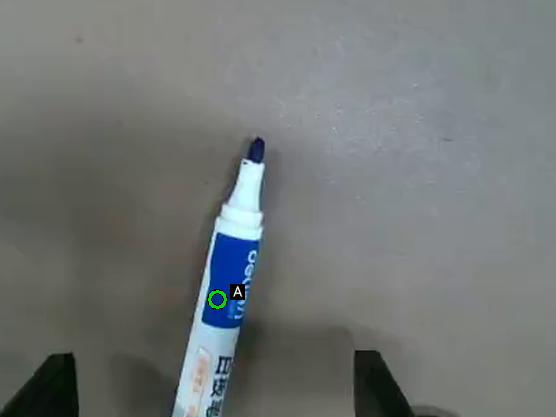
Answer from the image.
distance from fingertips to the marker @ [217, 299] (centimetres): 2.2
